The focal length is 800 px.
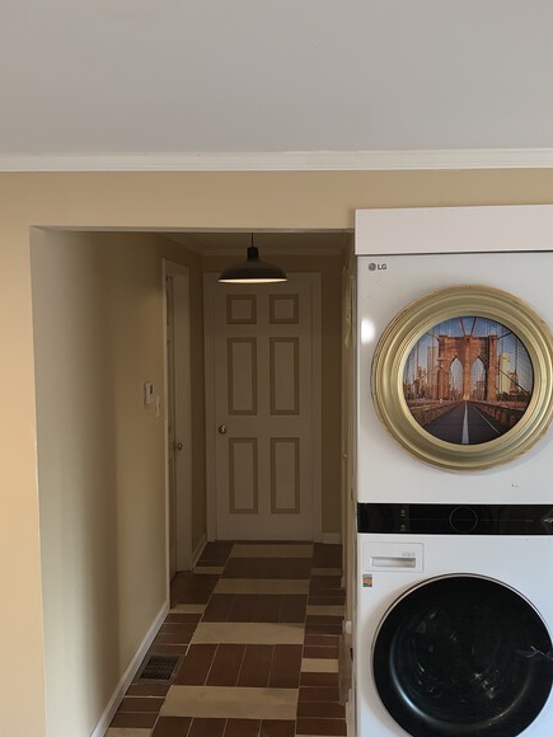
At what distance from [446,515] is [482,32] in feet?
4.98

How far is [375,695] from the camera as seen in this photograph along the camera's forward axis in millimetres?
2566

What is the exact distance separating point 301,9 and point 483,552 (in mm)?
1775

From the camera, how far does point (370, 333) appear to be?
255 cm

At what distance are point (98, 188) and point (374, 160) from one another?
2.88 feet

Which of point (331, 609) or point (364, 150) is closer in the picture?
point (364, 150)

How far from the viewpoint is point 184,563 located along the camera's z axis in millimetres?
5489

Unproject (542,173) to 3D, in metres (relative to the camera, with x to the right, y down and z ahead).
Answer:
(0.83, -0.60, 2.50)

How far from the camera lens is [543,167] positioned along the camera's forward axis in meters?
2.50

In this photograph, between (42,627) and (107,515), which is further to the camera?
(107,515)

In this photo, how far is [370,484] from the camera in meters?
2.56

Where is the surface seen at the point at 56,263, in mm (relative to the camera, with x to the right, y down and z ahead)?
(-768, -364, 2809)

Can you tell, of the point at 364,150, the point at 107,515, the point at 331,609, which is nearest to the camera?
the point at 364,150

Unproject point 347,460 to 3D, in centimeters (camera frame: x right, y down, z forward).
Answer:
(37, 49, 416)

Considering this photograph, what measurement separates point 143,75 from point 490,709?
215cm

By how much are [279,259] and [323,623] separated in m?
2.78

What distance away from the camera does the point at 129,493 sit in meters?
3.78

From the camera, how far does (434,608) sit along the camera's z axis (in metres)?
2.54

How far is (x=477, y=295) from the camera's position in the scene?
2464 millimetres

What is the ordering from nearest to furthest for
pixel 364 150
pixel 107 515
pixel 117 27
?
pixel 117 27, pixel 364 150, pixel 107 515

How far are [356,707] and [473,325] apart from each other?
4.40 ft

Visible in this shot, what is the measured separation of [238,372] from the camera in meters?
6.17

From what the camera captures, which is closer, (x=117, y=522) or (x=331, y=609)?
(x=117, y=522)
